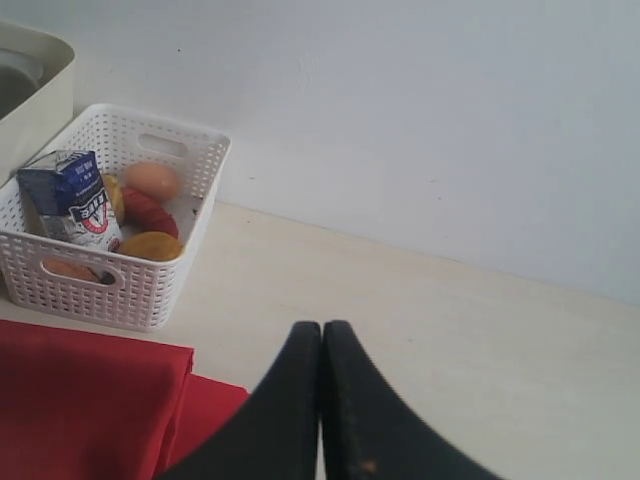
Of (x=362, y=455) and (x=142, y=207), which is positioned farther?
(x=142, y=207)

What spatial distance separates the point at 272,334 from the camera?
451 millimetres

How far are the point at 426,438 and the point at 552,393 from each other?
1.557 feet

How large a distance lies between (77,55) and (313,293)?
33.6cm

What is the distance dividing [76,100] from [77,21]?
0.274 feet

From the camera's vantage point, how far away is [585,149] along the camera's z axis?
500 mm

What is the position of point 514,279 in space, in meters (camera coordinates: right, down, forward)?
(0.237, 0.047, 0.609)

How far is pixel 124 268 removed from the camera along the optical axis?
365 mm

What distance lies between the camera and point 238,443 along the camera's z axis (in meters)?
0.07

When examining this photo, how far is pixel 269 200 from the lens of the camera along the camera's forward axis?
1.900 feet

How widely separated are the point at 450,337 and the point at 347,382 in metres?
0.44

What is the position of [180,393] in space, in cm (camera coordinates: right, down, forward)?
(-9.9, 10.9, 35.9)

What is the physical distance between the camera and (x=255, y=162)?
549 mm

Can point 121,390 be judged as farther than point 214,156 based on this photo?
No

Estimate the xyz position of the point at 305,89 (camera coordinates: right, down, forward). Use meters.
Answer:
(-0.014, -0.151, 0.490)

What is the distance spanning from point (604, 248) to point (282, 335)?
0.39m

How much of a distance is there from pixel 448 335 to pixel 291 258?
180 mm

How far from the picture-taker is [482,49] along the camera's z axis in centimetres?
44.8

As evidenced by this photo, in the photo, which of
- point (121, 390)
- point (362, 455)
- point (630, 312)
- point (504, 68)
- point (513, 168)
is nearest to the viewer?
point (362, 455)

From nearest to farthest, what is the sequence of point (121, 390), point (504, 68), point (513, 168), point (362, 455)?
point (362, 455)
point (121, 390)
point (504, 68)
point (513, 168)

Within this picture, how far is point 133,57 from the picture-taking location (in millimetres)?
488

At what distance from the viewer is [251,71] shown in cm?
48.4
